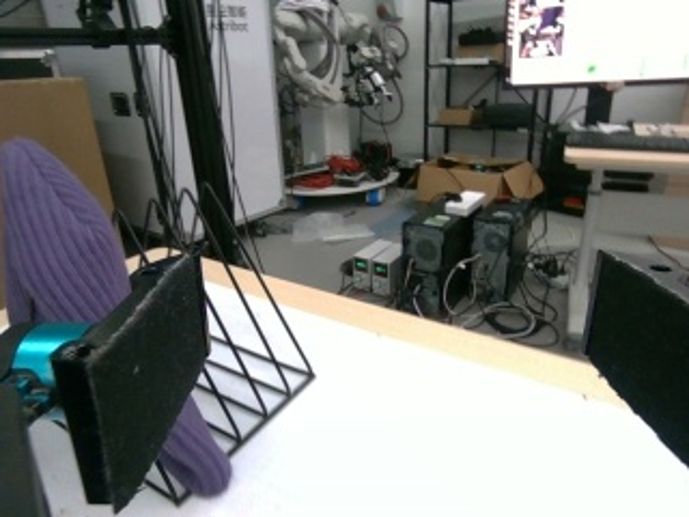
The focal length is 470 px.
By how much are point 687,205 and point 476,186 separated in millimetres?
1075

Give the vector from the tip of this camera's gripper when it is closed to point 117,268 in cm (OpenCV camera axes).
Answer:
(-14.3, -0.1, 16.2)

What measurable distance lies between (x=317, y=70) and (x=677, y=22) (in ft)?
6.37

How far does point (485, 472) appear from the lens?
33.0cm

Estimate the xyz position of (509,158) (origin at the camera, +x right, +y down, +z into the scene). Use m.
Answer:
(1.081, -0.658, 3.062)

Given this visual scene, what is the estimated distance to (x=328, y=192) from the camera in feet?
9.48

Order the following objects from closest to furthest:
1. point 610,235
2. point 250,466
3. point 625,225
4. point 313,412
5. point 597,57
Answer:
point 250,466
point 313,412
point 597,57
point 625,225
point 610,235

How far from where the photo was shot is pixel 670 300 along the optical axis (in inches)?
3.02

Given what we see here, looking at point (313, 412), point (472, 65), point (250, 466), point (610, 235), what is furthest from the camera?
point (472, 65)

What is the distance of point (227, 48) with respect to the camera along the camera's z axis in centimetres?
216.6

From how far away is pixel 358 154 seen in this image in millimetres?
3345

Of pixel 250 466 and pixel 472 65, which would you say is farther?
pixel 472 65

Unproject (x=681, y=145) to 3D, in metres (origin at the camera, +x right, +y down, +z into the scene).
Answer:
(0.877, -0.294, 1.202)

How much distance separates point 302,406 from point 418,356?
0.13 m

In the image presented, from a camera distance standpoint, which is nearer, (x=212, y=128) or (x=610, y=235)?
(x=212, y=128)

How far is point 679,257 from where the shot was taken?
206.1 cm

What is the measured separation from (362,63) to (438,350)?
9.064 ft

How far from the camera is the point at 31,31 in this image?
108.3 centimetres

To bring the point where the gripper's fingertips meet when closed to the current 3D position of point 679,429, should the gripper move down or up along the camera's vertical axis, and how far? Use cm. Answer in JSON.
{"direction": "down", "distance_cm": 2.2}

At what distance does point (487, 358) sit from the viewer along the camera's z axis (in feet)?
1.57

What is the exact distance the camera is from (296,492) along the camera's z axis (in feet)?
1.06

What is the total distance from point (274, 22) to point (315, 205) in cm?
110.4

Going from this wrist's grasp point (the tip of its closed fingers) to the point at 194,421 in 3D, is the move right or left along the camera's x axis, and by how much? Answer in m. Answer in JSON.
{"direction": "left", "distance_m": 0.109}

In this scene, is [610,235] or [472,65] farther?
[472,65]

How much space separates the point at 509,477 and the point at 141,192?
2.35 meters

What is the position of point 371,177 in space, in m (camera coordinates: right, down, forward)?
(0.176, -0.530, 3.074)

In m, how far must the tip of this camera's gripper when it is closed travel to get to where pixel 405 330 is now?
0.43
